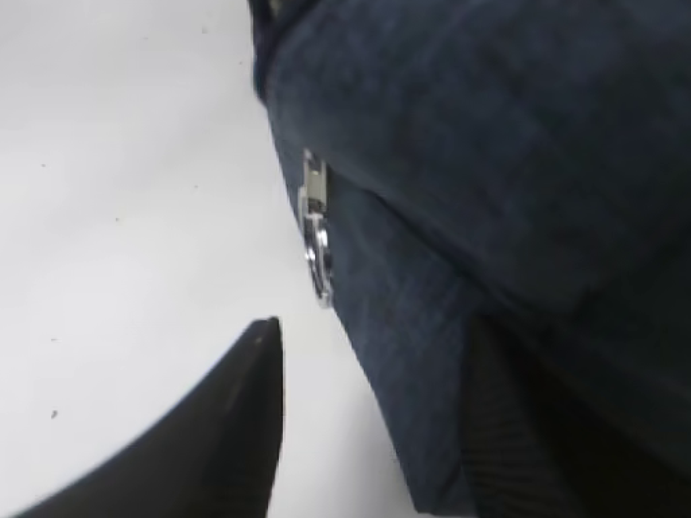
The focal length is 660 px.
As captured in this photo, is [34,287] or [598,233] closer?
[598,233]

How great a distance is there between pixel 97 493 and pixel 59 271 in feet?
0.66

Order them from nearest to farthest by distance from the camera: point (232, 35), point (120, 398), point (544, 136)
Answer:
point (544, 136), point (120, 398), point (232, 35)

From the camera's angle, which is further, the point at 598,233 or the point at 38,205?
the point at 38,205

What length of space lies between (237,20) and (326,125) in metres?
0.28

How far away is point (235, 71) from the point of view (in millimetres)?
310

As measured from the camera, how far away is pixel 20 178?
0.28m

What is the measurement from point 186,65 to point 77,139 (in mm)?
62

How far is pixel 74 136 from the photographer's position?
294 mm

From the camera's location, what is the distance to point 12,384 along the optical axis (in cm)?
22.9

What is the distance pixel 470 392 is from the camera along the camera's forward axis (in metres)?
0.11

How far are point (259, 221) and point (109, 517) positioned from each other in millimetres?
197

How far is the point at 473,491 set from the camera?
114 millimetres

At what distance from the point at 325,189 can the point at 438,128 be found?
0.08 m

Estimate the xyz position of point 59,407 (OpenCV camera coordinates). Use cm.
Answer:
(-9.2, 4.8, 22.3)

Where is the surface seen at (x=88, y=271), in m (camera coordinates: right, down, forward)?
(-0.095, 0.004, 0.253)

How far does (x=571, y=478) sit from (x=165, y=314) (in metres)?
0.19

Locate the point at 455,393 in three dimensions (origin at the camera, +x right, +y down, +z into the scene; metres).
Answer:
(0.023, 0.027, 0.136)

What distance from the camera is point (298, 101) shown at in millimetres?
82

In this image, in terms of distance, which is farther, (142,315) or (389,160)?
(142,315)

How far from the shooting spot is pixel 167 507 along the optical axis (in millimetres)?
67

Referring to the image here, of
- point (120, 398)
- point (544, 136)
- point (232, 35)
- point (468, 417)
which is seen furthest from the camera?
point (232, 35)

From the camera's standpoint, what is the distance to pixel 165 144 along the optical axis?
11.29 inches
